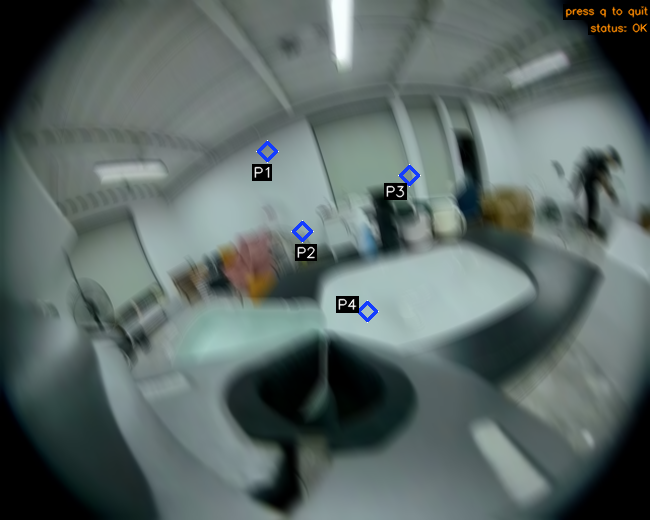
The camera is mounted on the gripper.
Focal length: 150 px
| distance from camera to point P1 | 2.47 m |
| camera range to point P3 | 2.54 m |
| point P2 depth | 2.98 m |
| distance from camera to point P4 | 0.27 m |
